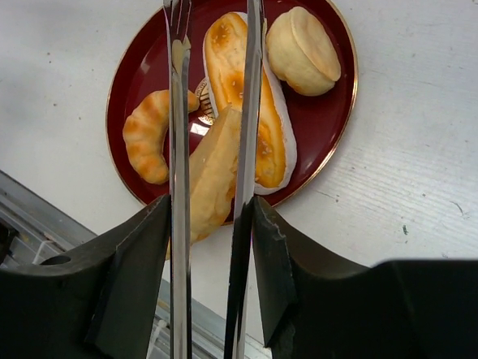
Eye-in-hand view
Input: Which way is the fake bread bun seen at <302, 54> from the fingertips, left or right, and how far (millimeters)? No need to be exact. Use signs: + is right.
Output: 72
Input: The distance from the gripper fingertips to the croissant seen at <145, 127> is what (millimeters)? No need to be exact.
Output: 241
Input: how much further does the gripper need to advance to be level with the fake bread bun seen at <302, 54>
(Unit: millimeters) No need to be exact.
Output: 166
